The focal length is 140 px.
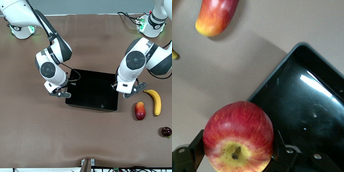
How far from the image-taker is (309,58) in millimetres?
315

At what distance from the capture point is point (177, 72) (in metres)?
0.343

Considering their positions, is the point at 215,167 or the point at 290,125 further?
the point at 290,125

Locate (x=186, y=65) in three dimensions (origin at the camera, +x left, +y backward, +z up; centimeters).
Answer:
(18.1, -33.9, 5.2)

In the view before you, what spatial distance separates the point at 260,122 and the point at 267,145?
0.021 m

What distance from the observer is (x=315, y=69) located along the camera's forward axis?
323mm

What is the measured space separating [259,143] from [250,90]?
0.759ft

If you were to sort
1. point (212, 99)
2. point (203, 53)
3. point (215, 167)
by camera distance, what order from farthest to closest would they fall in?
point (212, 99) → point (203, 53) → point (215, 167)

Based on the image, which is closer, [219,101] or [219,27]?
[219,27]

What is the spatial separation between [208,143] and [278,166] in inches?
2.69

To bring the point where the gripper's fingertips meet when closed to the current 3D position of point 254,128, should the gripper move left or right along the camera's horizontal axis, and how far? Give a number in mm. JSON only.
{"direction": "right", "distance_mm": 19}

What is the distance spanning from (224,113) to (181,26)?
29.7 cm

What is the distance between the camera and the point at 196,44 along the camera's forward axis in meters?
0.328

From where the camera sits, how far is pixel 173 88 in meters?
0.353

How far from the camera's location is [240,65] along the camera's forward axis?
0.334 m

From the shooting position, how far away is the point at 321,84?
334 mm

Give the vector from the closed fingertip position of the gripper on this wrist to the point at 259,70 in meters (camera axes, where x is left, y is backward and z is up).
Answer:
(-0.024, -0.173, 0.101)

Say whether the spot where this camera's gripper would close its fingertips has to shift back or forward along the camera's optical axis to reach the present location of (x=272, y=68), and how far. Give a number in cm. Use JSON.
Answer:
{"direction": "forward", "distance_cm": 17.1}

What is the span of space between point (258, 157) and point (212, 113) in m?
0.272

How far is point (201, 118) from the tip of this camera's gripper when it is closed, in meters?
0.245

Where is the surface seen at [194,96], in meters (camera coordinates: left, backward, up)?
(0.167, -0.355, -0.028)

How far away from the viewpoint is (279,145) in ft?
0.406

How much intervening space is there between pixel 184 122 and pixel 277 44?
324mm

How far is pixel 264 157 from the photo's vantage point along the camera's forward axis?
0.123 m

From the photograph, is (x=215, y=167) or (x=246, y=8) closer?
(x=215, y=167)

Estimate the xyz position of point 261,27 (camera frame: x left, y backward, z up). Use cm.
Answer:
(-0.7, -31.5, 13.1)

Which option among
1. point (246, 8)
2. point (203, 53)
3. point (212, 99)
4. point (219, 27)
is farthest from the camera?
point (212, 99)
